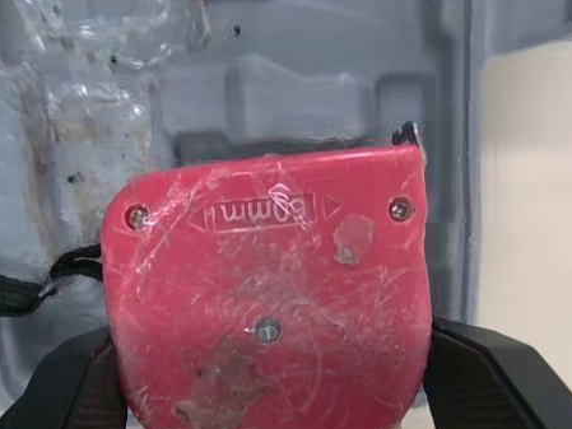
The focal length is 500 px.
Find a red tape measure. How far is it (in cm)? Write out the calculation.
Pixel: (265, 348)
Edge pixels: (112, 334), (429, 303)
Size in the image = √((429 - 112)² + (334 - 303)²) = 319 px
Physical size ≈ 5.6 cm
Distance = focal length · physical size / size in the image = 500 · 5.6 / 319 = 8.8 cm
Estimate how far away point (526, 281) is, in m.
0.124
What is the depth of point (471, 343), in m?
0.081
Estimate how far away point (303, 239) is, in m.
0.085
